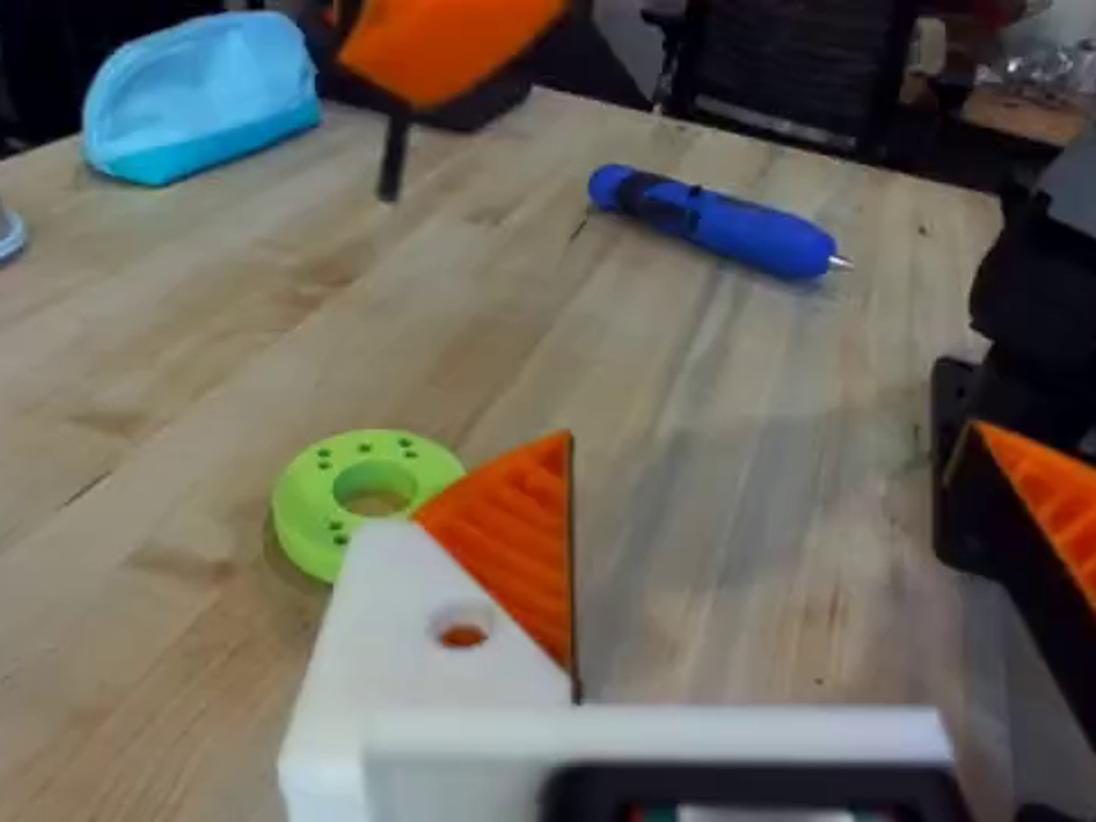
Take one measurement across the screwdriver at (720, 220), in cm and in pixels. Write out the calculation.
True size ≈ 4.2 cm
Opposite edges: (709, 250), (729, 197)
Size in the image = √((729 - 709)² + (250 - 197)²) = 57 px
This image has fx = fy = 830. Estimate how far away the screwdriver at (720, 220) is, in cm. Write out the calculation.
Depth = focal length · true size / size in the image = 830 · 4.2 / 57 = 61.2 cm
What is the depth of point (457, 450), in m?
0.434
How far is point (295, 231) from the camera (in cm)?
60.2
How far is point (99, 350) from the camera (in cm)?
46.2
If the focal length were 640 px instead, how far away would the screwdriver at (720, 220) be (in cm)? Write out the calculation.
Depth = focal length · true size / size in the image = 640 · 4.2 / 57 = 47.2 cm
